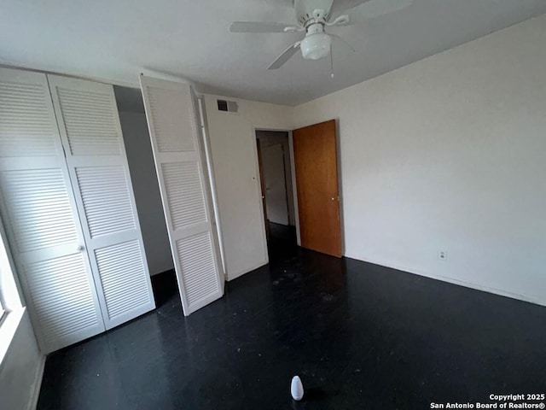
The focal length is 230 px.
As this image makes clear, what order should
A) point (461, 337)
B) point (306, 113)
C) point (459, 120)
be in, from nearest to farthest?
point (461, 337) → point (459, 120) → point (306, 113)

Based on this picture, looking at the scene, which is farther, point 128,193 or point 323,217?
point 323,217

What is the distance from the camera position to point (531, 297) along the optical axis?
2.03 metres

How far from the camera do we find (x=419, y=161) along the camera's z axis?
2.52 m

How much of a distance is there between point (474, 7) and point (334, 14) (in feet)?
3.44

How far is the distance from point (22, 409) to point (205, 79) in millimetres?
2767

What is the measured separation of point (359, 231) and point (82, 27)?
10.9 feet

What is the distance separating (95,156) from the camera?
2047mm

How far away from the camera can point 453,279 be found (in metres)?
2.46

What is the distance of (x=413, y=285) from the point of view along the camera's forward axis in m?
2.50

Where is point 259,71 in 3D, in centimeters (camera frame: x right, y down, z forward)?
(-13, -128, 220)

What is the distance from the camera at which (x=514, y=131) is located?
6.40 feet

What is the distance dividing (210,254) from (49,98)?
1.89 metres

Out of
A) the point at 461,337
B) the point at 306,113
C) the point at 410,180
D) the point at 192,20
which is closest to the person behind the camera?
the point at 192,20

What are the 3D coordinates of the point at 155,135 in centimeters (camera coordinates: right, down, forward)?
(-107, -63, 210)

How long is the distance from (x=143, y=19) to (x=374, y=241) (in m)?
3.16

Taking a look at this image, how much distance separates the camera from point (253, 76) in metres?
2.31

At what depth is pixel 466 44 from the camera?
6.78 ft

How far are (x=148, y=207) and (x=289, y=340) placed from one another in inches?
101

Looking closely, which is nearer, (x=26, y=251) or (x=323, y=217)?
(x=26, y=251)

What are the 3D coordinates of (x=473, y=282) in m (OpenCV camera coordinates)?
(2.04, 0.78, 2.33)

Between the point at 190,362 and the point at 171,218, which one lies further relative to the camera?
the point at 171,218

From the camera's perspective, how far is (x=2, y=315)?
166cm
